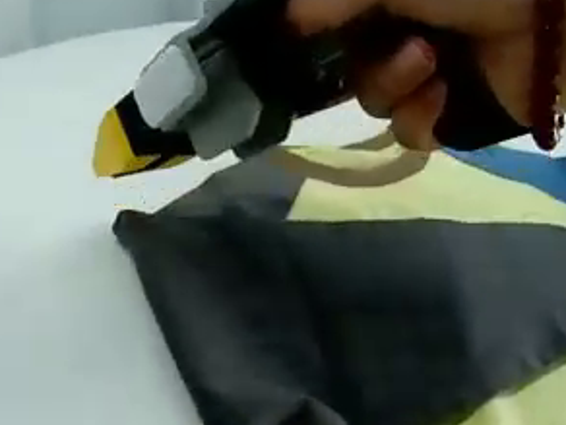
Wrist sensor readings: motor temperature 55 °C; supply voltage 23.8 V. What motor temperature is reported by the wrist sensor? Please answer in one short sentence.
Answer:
The reported motor temperature is 55 °C.
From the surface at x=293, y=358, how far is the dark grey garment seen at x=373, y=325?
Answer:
37mm
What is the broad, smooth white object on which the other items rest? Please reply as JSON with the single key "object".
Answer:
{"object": "table"}
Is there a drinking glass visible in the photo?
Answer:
No, there is no drinking glass visible in the photo.
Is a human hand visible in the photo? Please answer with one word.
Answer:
Yes
